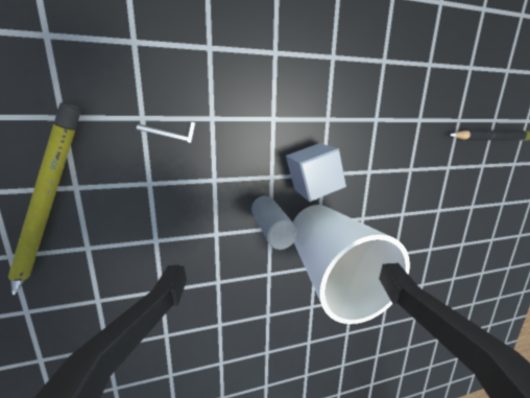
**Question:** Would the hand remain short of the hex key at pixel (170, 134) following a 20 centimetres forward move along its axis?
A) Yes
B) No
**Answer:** B

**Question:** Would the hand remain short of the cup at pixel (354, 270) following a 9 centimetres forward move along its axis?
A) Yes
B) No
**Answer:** B

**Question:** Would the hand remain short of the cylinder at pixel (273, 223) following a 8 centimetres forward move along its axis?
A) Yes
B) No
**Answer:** B

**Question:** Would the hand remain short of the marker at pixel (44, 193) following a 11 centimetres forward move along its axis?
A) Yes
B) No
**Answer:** B

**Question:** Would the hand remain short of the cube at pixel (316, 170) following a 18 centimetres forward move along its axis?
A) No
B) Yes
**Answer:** A

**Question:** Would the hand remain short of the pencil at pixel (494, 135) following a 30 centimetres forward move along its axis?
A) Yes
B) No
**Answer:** B

